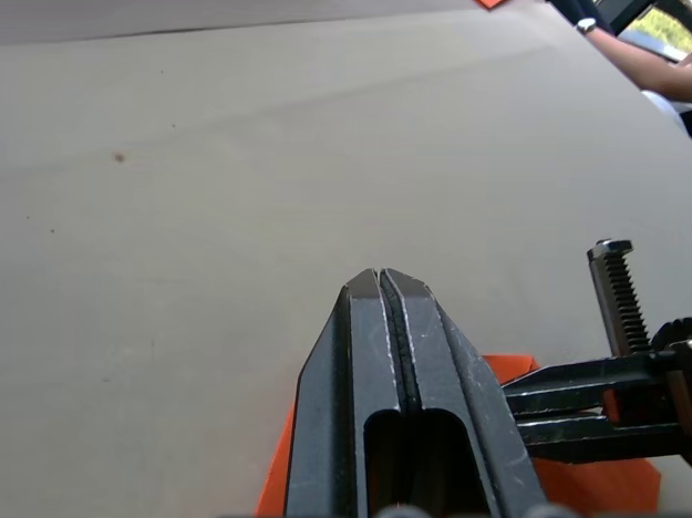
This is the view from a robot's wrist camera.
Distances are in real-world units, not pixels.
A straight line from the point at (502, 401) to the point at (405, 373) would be 1.5 cm long.
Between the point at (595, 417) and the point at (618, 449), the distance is 1.1 cm.
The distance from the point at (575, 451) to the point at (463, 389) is 10.4 cm.
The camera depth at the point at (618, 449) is 13.4 cm.
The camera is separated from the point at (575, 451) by 13.9 cm.
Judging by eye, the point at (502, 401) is 6.4 cm from the camera.
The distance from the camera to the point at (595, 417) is 14.0 cm.
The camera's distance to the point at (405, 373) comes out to 6.3 cm.
